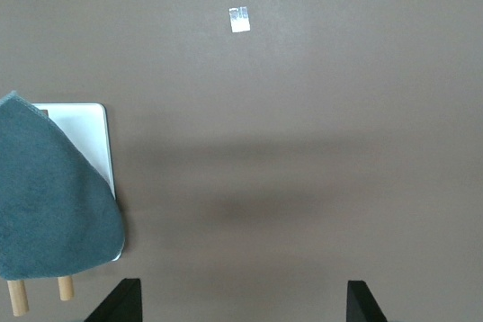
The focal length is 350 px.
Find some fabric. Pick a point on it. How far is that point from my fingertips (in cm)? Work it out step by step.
Where the fingertips would meet: at (246, 286), depth ≈ 16.4 cm
Fabric: at (54, 222), depth ≈ 41.1 cm
Forward = object depth - fingertip depth = 41.1 - 16.4 = 24.7 cm
Right of the fingertips ≈ -24.3 cm
Down from the fingertips ≈ 1.8 cm
Total distance = √(forward² + right² + down²) = √(24.7² + (-24.3)² + 1.8²) = 34.7 cm
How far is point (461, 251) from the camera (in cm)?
55.2
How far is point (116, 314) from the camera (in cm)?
12.4
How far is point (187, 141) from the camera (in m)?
0.506
